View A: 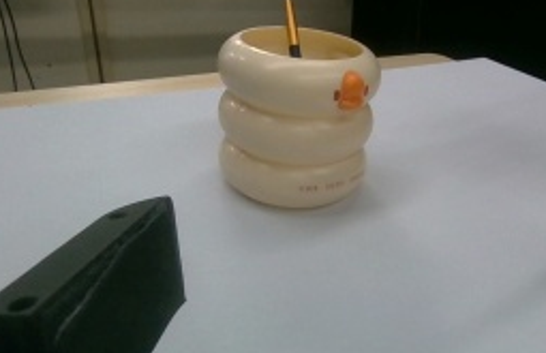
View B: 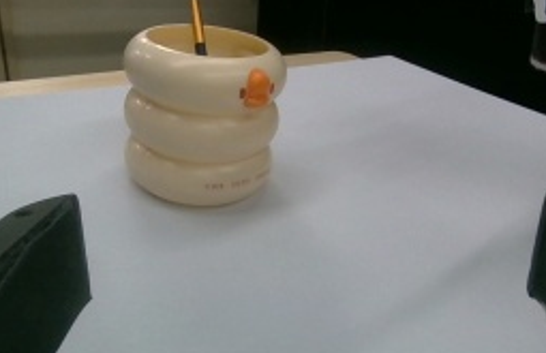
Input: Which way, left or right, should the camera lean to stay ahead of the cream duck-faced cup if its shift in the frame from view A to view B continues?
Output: left
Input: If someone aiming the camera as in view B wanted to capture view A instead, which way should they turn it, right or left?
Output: left
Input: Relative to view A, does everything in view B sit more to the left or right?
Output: left
